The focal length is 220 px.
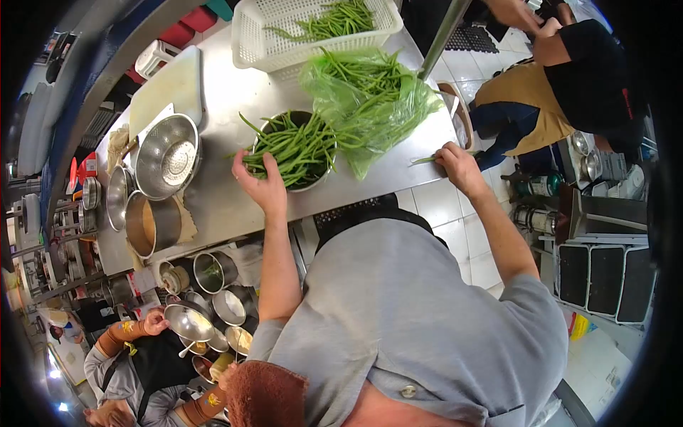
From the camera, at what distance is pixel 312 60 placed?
0.39 meters

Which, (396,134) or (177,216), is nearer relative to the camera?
(396,134)

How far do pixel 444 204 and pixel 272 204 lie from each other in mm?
1207

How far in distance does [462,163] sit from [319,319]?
395 mm

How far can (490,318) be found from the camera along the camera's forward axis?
164 mm

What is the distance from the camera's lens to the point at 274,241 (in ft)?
1.28

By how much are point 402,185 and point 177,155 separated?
60.7 centimetres

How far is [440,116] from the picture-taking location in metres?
0.44

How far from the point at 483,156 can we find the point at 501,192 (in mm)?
384

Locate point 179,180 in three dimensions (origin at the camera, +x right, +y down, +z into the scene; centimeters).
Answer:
(-41.7, -9.8, 48.7)

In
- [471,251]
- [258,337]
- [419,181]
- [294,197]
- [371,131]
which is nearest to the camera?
[258,337]

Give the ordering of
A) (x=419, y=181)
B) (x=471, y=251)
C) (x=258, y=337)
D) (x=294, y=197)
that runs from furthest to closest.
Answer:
1. (x=471, y=251)
2. (x=294, y=197)
3. (x=419, y=181)
4. (x=258, y=337)

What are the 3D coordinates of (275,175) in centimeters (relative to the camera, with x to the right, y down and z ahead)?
(-10.0, -7.3, 37.7)

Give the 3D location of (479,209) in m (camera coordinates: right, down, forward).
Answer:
(0.316, -0.013, 0.389)

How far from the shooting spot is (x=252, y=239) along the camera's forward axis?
620 millimetres

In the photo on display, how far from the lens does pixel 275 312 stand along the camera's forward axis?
14.44 inches

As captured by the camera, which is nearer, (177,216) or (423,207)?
(177,216)

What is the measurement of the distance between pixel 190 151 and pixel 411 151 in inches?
22.58

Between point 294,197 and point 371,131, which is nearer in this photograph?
point 371,131

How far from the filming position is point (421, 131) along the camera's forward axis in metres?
0.45

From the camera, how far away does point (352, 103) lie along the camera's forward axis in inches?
16.80

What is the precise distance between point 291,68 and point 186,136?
348 mm

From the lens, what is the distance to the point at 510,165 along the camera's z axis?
1.09 metres
